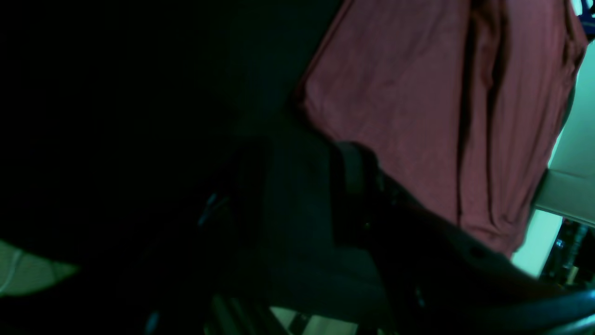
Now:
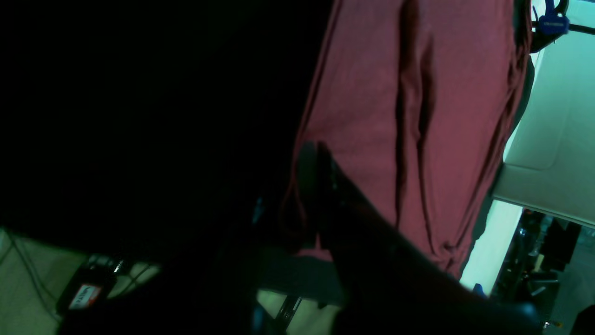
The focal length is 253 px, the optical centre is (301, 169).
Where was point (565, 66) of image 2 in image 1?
out of view
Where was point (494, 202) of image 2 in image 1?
[536, 211]
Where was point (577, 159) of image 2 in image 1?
out of view
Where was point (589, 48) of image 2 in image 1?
out of view
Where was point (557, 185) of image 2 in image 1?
out of view
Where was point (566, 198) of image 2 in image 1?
out of view
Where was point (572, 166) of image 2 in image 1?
out of view
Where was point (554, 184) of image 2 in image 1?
out of view
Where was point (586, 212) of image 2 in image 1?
out of view
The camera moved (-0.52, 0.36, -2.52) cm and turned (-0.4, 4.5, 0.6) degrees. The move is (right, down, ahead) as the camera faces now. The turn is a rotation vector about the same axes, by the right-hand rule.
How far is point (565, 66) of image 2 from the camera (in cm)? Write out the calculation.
Same point in image 1: out of view, so can't triangulate
Depth ≈ 72.9 cm
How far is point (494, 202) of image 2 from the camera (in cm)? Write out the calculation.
Same point in image 1: (536, 211)
Lens distortion: small
Corrected for the turn = (536, 211) rotated by (0.4, -4.5, -0.6) degrees = (502, 204)
Shift in x = 502 - 494 = 8 px, too small to triangulate
Depth ≈ 78.3 cm
